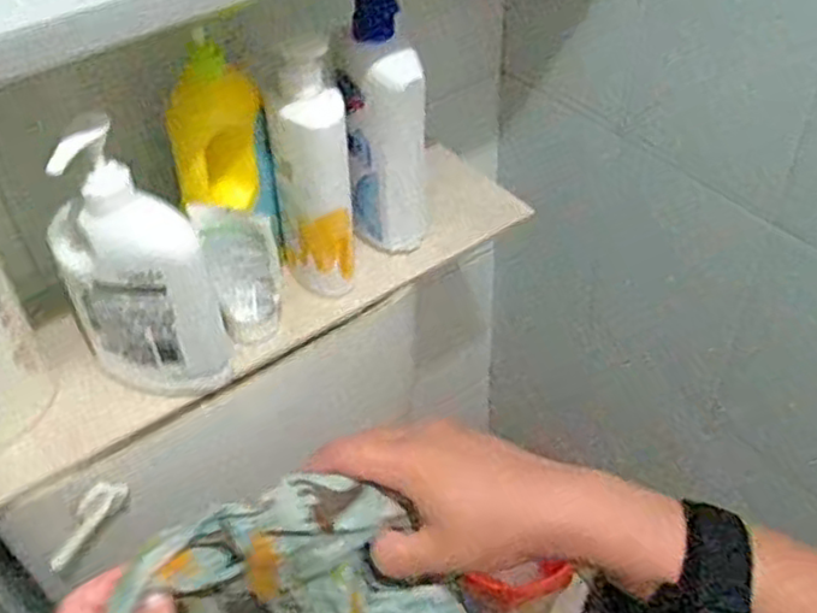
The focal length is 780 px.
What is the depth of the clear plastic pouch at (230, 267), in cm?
68.8
